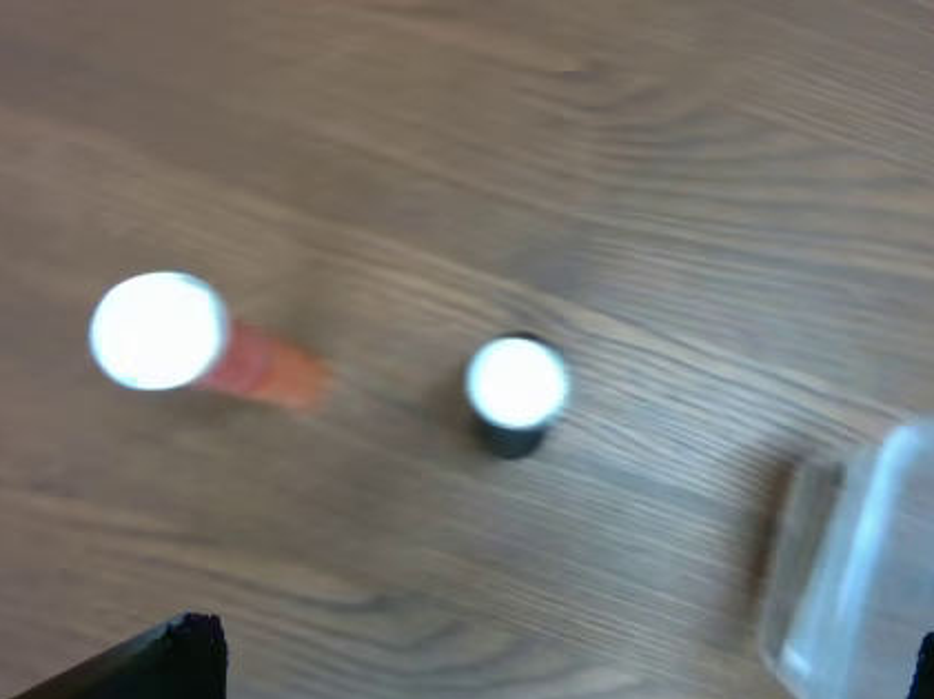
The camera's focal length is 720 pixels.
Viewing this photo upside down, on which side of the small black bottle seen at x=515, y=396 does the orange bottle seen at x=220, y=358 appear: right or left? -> right
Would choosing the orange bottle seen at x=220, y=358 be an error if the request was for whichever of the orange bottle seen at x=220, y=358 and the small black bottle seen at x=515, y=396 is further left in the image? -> no
